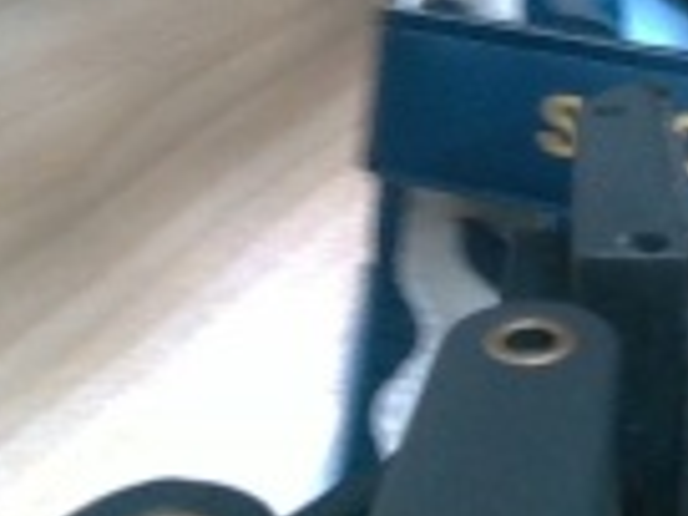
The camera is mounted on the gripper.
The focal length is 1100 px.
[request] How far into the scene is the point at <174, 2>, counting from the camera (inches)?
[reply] It's 10.0 in away.
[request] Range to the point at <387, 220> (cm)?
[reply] Around 15.3 cm.
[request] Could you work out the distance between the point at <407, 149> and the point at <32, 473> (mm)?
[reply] That's roughly 97 mm.
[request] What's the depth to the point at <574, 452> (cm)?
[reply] Maybe 6.6 cm.
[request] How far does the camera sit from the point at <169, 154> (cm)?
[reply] I'd estimate 23.2 cm.
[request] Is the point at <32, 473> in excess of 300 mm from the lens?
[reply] No.
